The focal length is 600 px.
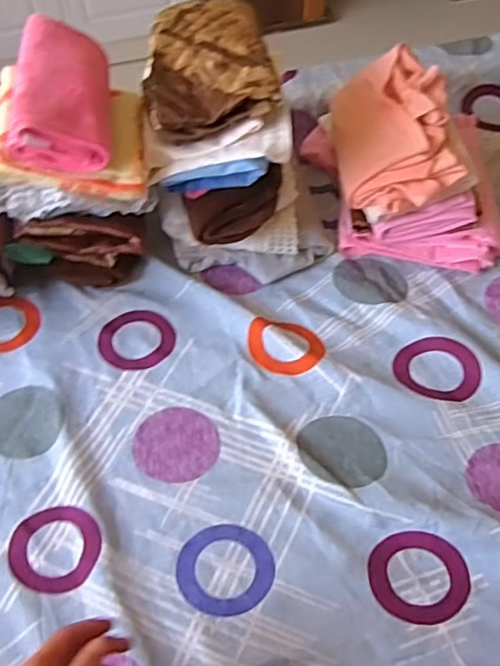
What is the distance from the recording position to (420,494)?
61.3 centimetres

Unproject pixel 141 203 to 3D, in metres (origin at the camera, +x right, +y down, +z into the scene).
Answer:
(-0.122, -0.145, 0.686)

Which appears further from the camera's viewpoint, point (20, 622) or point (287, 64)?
point (287, 64)

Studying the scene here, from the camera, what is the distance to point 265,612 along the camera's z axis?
560 millimetres

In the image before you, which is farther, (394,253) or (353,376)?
(394,253)

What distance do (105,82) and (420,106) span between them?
370mm

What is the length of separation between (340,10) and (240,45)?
1.347 m

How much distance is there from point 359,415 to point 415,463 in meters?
0.078

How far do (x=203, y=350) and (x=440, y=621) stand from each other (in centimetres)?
38.3

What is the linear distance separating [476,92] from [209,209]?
0.529 m

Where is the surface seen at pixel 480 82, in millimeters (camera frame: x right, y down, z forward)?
(361, -393, 983)

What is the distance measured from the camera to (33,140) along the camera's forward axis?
58.8cm

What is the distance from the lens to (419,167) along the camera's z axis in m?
0.725

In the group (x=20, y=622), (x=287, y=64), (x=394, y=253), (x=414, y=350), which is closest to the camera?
(x=20, y=622)

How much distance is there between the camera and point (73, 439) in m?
0.654

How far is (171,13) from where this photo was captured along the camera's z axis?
2.386 ft

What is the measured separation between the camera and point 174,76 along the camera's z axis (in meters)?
0.660

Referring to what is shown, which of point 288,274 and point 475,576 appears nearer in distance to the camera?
point 475,576

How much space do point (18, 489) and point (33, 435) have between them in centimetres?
6.4

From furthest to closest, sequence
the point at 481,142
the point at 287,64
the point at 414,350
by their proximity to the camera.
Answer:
1. the point at 287,64
2. the point at 481,142
3. the point at 414,350

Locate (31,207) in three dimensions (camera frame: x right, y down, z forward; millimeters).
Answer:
(-231, -132, 638)

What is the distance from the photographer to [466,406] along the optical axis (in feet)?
2.234

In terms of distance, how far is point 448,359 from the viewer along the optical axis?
0.715m
